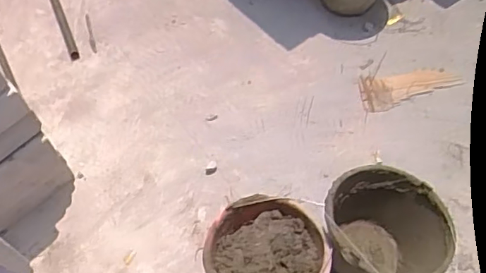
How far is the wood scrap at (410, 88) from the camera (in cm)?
139.8
